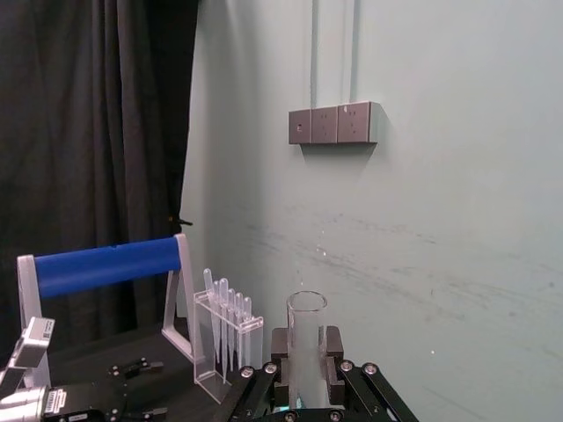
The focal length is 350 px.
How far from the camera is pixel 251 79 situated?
1.096 meters

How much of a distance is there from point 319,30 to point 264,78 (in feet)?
0.809

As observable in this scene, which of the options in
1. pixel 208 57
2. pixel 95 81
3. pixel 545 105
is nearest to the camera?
pixel 545 105

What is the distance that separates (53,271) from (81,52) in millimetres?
810

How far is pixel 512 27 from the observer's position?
55.5 centimetres

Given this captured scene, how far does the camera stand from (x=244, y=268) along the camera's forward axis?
4.017 ft

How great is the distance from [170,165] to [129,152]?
282 millimetres

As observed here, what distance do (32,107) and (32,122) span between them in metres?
0.045

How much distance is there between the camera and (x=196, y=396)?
25.40 inches

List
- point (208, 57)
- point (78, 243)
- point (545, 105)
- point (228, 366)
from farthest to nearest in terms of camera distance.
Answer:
1. point (208, 57)
2. point (78, 243)
3. point (228, 366)
4. point (545, 105)

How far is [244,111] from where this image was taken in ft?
3.741

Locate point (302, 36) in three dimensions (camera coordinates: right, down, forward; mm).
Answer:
(46, -476, 910)

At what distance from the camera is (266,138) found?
3.485ft

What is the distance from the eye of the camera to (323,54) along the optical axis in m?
0.856

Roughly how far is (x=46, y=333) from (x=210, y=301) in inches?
11.43

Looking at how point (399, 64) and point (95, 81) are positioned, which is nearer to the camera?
point (399, 64)

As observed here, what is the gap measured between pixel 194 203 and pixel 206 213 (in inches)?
4.07

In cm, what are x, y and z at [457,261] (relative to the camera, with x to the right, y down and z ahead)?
(32.8, 8.5, 65.3)

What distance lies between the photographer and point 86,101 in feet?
3.475

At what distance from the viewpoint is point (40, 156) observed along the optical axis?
1083 mm

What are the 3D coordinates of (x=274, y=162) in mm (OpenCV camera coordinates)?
(-33, -164, 1046)

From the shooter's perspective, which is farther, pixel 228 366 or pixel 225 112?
pixel 225 112
